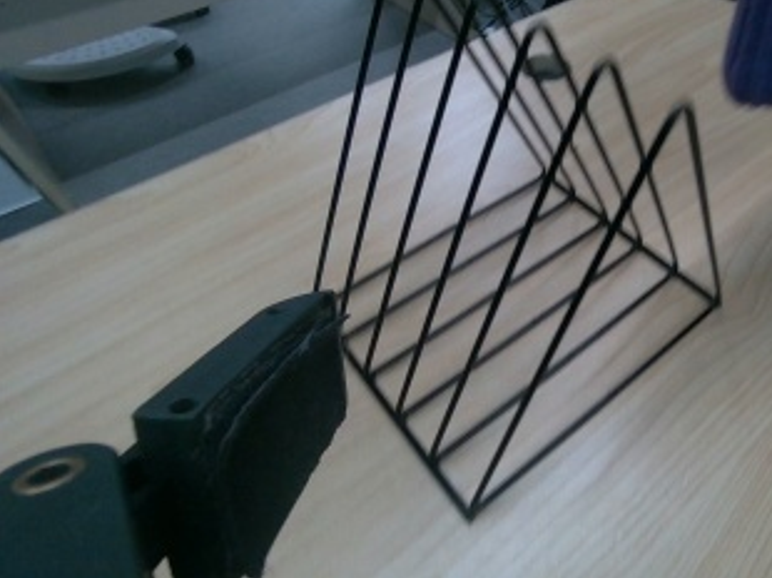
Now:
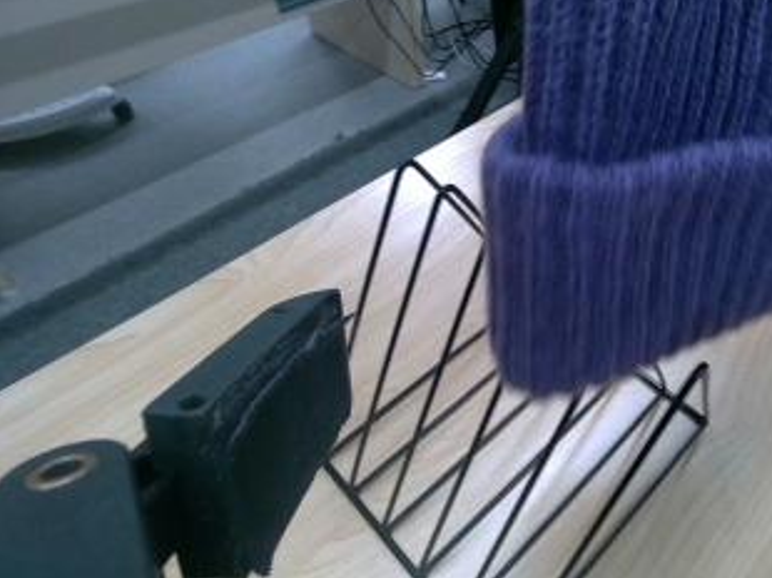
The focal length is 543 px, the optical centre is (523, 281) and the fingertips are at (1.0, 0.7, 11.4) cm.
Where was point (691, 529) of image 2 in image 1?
[690, 402]
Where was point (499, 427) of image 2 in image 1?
[519, 279]
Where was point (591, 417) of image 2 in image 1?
[605, 283]
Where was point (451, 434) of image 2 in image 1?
[474, 282]
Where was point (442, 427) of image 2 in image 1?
[465, 274]
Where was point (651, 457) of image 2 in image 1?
[654, 332]
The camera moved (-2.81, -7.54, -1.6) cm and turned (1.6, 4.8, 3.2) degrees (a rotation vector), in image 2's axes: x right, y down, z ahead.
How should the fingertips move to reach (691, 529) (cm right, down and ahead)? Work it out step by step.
In image 1: (690, 402)
Lens distortion: small
With the camera's turn undone = (690, 402) rotated by (-1.6, -4.8, -3.2) degrees = (649, 407)
Disparity in y = 407 - 529 = -122 px
Pixels from centre = 407 - 281 = 126 px
Depth = (focal length * move down - pixels from centre * move ahead) / disparity = (543 * (-7.54) - 126 * (-1.6)) / (-122) = (-4094.22 - (-201.6)) / (-122) = -3892.62 / (-122) = 31.9 cm
Right of the camera = (x - centre x) * depth / focal length = (691 - 523) * 31.9 / 543 = 9.9 cm
Down from the camera = (y - centre y) * depth / focal length = (529 - 281) * 31.9 / 543 = 14.6 cm
Offset = (right, down, depth) - fingertips = (9.9, 14.6, 31.9) - (1.0, 0.7, 11.4) = (8.9, 13.9, 20.5) cm
If I closed now, would that point be between the fingertips? no
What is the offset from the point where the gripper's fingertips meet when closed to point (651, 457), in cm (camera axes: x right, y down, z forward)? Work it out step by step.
In image 1: (654, 332)
Lens distortion: small
With the camera's turn undone = (654, 332) rotated by (-1.6, -4.8, -3.2) degrees = (610, 340)
Disparity in y = 340 - 457 = -117 px
Pixels from centre = 340 - 281 = 59 px
Depth = (focal length * move down - pixels from centre * move ahead) / disparity = (543 * (-7.54) - 59 * (-1.6)) / (-117) = (-4094.22 - (-94.4)) / (-117) = -3999.82 / (-117) = 34.2 cm
Right of the camera = (x - centre x) * depth / focal length = (651 - 523) * 34.2 / 543 = 8.1 cm
Down from the camera = (y - centre y) * depth / focal length = (457 - 281) * 34.2 / 543 = 11.1 cm
Offset = (right, down, depth) - fingertips = (8.1, 11.1, 34.2) - (1.0, 0.7, 11.4) = (7.1, 10.4, 22.8) cm
If I closed now, would that point be between the fingertips? no
